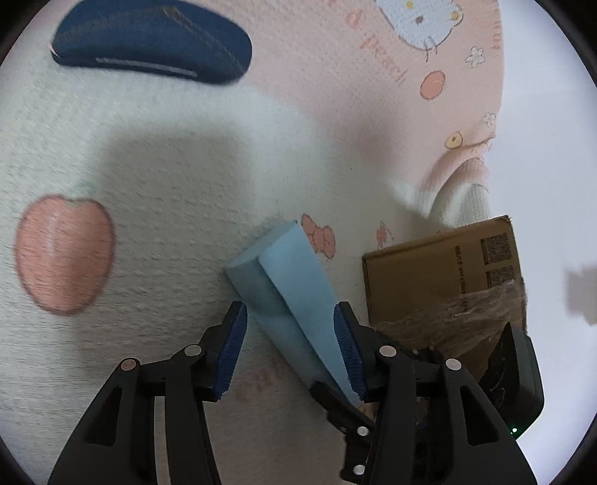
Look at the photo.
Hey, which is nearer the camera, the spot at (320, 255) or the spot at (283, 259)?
the spot at (283, 259)
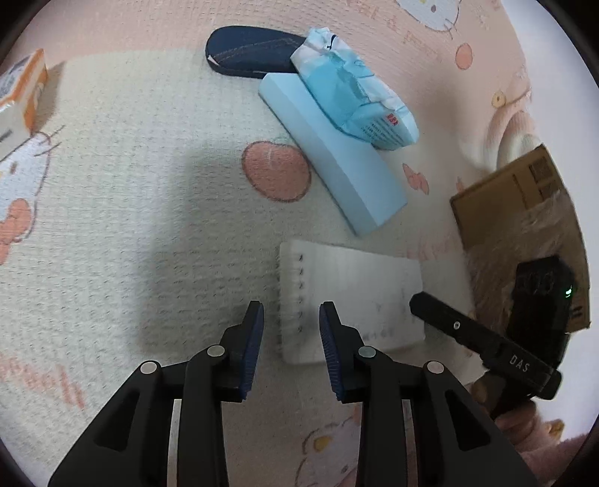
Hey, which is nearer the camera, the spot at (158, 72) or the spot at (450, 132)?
the spot at (158, 72)
